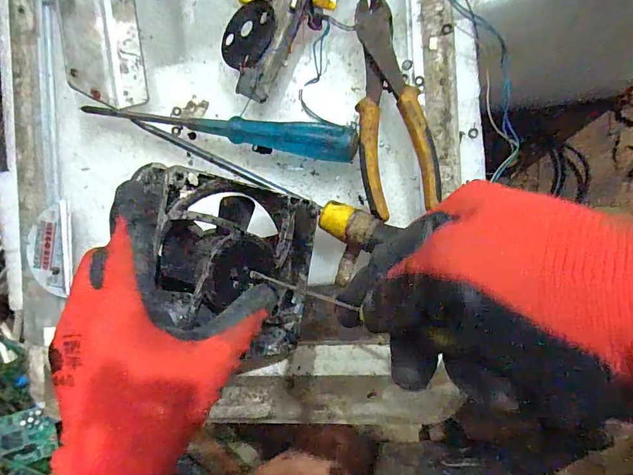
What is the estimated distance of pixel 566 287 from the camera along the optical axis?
11.6cm

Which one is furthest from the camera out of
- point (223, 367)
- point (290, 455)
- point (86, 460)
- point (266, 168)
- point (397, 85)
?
point (290, 455)

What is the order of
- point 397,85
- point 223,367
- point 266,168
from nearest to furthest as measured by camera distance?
point 223,367
point 397,85
point 266,168

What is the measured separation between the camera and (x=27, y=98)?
38.7cm

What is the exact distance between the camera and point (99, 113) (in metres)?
0.37

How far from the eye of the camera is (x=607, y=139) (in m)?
0.52

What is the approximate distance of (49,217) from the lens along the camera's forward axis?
37.6 centimetres

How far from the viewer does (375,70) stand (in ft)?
1.02

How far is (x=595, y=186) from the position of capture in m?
0.53

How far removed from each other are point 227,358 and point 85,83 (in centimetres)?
25.6

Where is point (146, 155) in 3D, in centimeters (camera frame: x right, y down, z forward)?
(-15.4, -7.4, 36.9)

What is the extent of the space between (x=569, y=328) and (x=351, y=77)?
0.27 meters

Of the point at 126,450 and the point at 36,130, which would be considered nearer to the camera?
the point at 126,450

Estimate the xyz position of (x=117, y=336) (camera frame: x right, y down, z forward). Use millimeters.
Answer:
(-97, 49, 195)

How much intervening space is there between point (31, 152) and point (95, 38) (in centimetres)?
12.2

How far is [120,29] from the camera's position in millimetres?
367

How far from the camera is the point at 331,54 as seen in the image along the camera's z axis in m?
0.33

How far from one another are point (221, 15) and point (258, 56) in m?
0.07

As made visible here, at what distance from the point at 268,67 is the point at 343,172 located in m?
0.10

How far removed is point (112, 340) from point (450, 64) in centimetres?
30.1

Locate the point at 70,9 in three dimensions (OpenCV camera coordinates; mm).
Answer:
(-195, -181, 331)

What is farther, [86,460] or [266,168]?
[266,168]

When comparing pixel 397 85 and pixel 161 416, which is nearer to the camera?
pixel 161 416
